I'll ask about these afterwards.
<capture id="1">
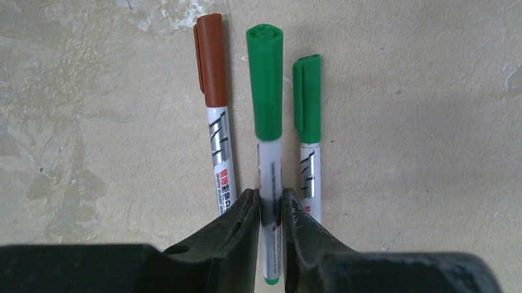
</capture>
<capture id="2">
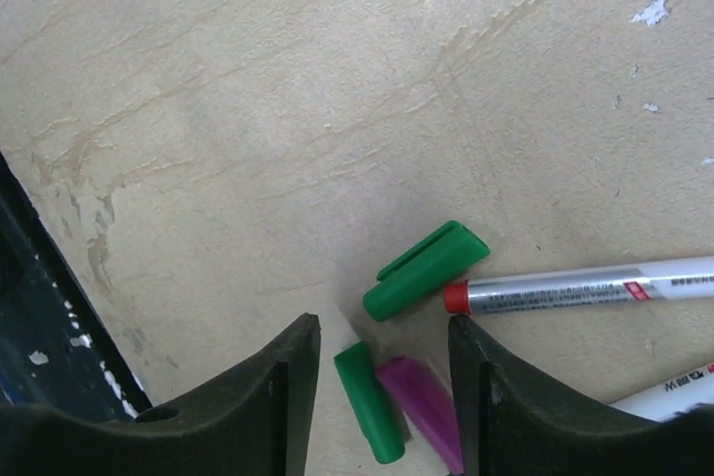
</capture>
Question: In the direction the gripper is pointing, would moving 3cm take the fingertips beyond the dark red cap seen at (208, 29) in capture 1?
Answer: Nope

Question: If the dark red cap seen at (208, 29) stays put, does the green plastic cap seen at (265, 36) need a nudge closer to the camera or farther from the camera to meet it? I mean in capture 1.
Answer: Farther

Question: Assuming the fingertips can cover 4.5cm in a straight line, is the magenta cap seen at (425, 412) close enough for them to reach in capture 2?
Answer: Yep

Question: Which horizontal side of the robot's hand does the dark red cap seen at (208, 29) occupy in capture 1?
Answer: Left

